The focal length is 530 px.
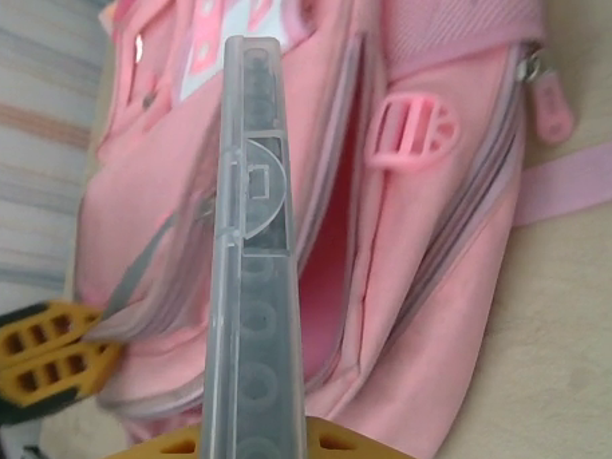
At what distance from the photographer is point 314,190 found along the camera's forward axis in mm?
210

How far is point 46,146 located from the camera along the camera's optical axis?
75.8 cm

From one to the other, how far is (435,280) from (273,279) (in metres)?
0.17

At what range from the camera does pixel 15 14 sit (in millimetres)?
734

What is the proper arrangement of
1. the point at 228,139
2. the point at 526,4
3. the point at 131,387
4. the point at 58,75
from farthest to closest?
the point at 58,75, the point at 131,387, the point at 526,4, the point at 228,139

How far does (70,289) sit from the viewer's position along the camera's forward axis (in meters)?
0.73

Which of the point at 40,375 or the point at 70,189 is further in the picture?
the point at 70,189

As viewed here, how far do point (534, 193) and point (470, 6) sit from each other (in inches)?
3.40

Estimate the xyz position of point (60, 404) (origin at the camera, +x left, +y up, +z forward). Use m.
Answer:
(0.118, -0.085, 0.241)

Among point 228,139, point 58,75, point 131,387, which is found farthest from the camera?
point 58,75

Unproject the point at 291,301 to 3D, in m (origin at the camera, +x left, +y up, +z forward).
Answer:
(0.002, -0.010, 0.069)

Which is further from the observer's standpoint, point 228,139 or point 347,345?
point 347,345

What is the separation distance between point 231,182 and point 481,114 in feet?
0.56

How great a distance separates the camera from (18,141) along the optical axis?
2.403 feet

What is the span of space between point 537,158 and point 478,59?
0.06 metres

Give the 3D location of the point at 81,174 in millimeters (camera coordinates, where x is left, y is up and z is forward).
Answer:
(348, 85, 791)

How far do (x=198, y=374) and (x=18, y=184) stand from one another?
0.63 m

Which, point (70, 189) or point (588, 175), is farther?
point (70, 189)

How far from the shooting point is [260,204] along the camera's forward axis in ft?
0.26

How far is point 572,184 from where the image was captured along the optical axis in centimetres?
23.8

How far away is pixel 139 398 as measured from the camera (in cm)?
25.7

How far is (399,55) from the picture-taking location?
24.3 cm

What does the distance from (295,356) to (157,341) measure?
0.682 feet
